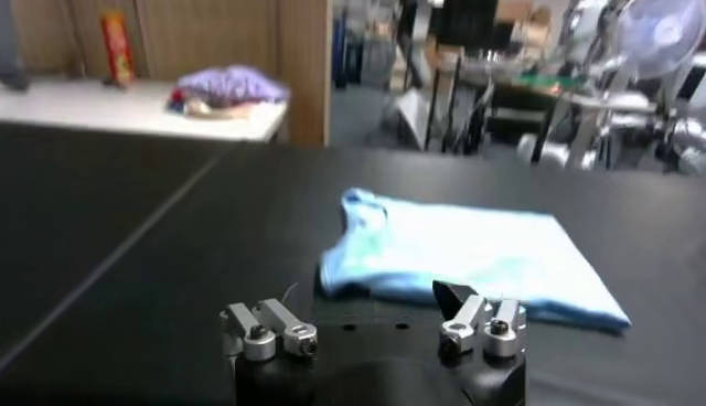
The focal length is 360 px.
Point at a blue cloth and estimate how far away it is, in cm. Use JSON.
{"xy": [505, 253], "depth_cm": 41.5}
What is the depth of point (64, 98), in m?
0.941
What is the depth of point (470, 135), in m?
2.372
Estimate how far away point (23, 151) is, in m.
0.601
